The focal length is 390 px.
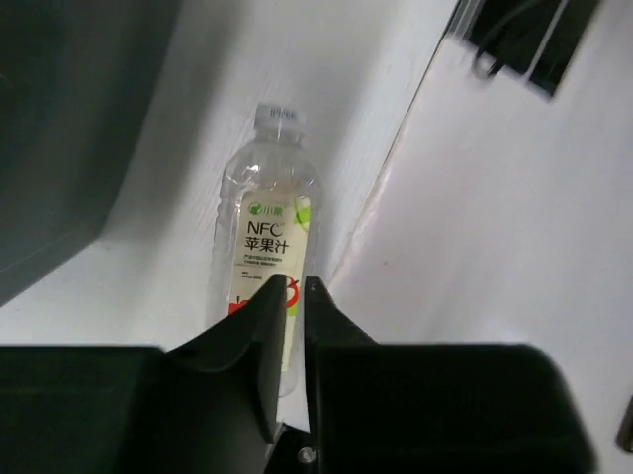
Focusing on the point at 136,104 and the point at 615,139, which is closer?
the point at 136,104

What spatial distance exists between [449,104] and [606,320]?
305 millimetres

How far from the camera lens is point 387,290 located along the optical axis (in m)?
0.384

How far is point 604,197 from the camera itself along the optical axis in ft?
1.318

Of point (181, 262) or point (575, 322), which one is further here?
point (575, 322)

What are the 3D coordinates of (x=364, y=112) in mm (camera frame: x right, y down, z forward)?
(51, -117, 353)

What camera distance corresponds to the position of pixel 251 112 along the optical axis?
0.338 m

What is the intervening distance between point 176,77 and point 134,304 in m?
0.204

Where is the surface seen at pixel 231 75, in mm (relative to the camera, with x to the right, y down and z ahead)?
(-66, -141, 330)

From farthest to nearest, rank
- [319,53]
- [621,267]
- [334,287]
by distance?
[621,267] > [334,287] > [319,53]

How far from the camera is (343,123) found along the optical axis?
352 mm

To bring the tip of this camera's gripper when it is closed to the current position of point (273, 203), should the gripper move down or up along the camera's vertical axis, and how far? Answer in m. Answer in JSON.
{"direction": "up", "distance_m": 0.043}

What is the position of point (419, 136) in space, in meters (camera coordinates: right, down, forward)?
(0.104, -0.097, 0.362)

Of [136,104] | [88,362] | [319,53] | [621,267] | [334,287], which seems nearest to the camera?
[88,362]

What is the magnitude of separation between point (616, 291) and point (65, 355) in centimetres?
53.5

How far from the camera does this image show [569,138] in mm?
384

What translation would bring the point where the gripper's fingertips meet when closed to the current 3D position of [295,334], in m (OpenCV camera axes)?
(-0.005, 0.055, 0.149)

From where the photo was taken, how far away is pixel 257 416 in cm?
7.0

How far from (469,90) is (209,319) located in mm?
326

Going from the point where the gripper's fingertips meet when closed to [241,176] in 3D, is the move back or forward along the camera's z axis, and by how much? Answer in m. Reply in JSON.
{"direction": "forward", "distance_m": 0.132}

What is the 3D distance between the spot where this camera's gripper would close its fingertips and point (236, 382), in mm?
98

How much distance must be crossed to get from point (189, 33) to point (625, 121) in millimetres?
429

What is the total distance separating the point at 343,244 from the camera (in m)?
0.373

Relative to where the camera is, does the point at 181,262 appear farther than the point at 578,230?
No

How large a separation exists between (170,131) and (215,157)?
0.042 metres

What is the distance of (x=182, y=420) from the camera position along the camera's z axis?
1.58 inches

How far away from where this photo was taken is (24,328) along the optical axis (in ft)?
1.125
